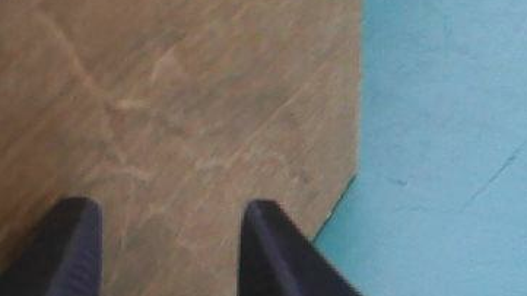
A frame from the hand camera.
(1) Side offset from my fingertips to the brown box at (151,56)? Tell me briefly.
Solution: Close to 0.003 m to the left.
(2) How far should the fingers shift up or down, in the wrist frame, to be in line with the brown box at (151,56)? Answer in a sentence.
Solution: You need 0.032 m up.
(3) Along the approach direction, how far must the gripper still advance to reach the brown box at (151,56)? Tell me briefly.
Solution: Close to 0.010 m.
